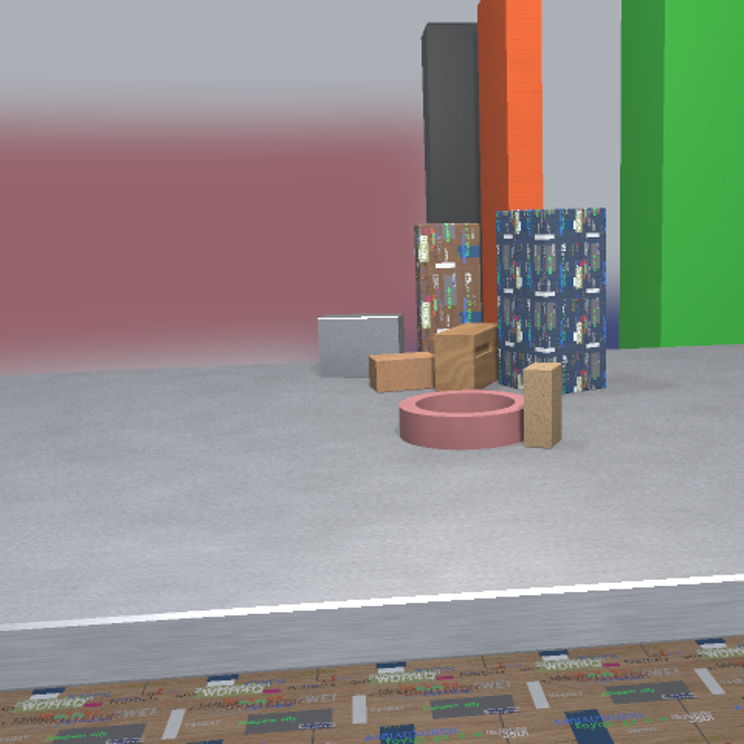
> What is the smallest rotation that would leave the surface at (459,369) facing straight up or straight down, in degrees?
90
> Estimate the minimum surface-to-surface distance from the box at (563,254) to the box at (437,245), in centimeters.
6.1
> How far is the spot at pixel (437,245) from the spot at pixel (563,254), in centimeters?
16.3
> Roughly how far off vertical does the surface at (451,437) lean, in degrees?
0
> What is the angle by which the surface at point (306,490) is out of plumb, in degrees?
90
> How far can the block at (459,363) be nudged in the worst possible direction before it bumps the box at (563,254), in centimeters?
0.8
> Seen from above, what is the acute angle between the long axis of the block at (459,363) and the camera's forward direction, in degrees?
25
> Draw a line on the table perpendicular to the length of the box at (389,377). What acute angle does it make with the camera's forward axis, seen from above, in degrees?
12
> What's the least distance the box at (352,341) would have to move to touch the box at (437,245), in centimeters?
1.7
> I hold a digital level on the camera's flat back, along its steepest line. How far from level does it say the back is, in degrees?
81
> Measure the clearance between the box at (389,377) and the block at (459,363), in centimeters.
0.6
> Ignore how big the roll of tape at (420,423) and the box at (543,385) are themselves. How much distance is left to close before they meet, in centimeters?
0.5
